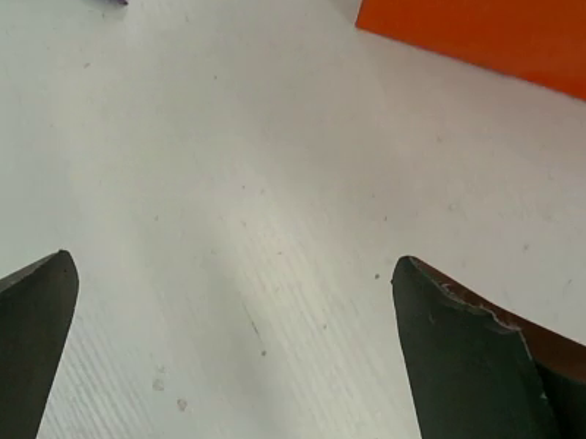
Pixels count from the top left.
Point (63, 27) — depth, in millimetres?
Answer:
The estimated depth of point (63, 27) from the camera is 313 millimetres.
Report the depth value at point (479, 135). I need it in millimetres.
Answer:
From the lens, point (479, 135) is about 338 millimetres away.
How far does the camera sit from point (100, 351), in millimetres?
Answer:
The camera is separated from point (100, 351) by 284 millimetres.
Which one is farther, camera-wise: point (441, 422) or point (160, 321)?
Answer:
Of point (441, 422) and point (160, 321), the one with the larger depth is point (160, 321).
